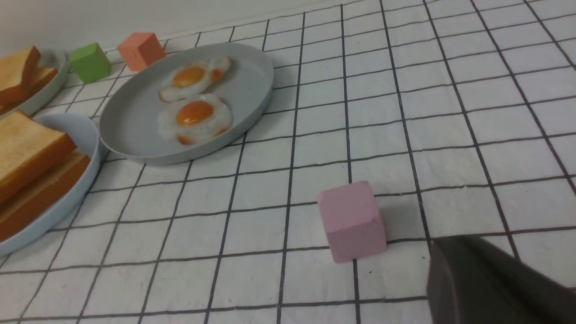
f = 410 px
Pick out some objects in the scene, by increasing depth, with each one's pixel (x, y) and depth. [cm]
- pink cube: [353, 224]; 24.4 cm
- toasted bread slice: [16, 213]; 35.2 cm
- toasted bread slice: [29, 148]; 36.8 cm
- fried egg: [199, 119]; 40.3 cm
- gray plate: [128, 127]; 42.9 cm
- light blue plate: [83, 131]; 43.2 cm
- fried egg: [192, 78]; 45.3 cm
- orange cube: [140, 50]; 49.5 cm
- green cube: [90, 63]; 51.5 cm
- toasted bread slice: [17, 69]; 52.1 cm
- toasted bread slice: [42, 76]; 53.6 cm
- gray plate: [56, 59]; 57.7 cm

